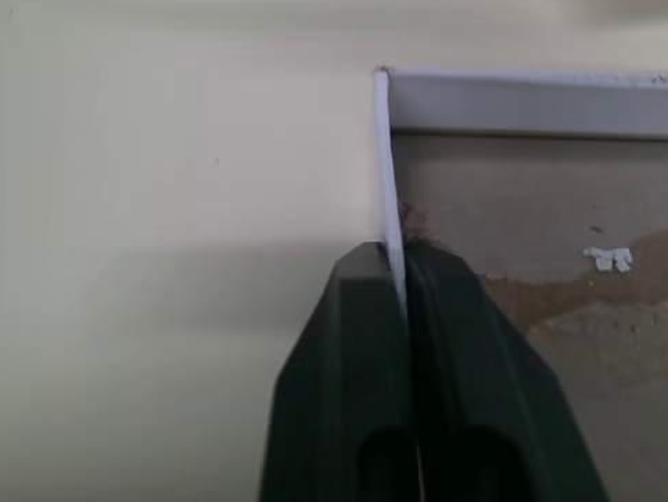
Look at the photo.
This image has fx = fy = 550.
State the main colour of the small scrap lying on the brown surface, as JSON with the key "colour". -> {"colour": "white"}
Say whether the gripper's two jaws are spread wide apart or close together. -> close together
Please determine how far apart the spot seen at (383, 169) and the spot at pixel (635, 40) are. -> 0.096 meters
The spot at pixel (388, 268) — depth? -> 0.082 meters
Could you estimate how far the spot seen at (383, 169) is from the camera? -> 0.096 meters
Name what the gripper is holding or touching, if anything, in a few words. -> the thin white edge of a tray or box
